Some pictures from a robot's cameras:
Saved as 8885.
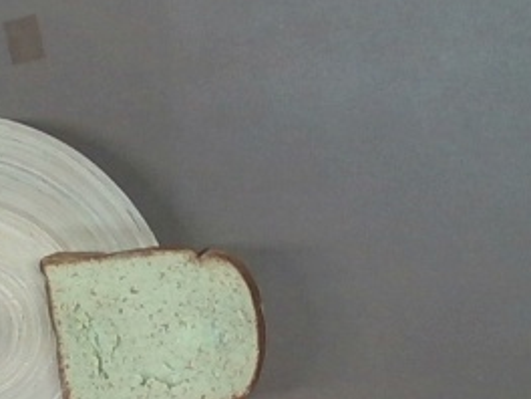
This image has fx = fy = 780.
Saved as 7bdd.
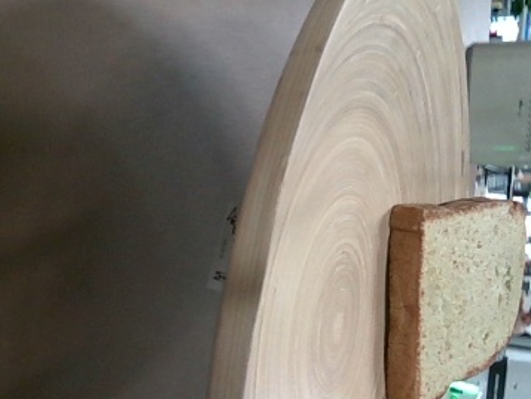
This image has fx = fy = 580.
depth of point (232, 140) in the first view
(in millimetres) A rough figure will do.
about 548 millimeters
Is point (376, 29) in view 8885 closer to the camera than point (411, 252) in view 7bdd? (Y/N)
N
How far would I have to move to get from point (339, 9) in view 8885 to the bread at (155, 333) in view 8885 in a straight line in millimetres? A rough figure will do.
about 248 millimeters
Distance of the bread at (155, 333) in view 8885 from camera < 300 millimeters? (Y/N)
N
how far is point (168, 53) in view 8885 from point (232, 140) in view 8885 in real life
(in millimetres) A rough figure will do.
about 73 millimeters
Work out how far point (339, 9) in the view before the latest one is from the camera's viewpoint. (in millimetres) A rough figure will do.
about 553 millimeters
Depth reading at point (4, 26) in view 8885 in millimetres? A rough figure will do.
about 525 millimeters
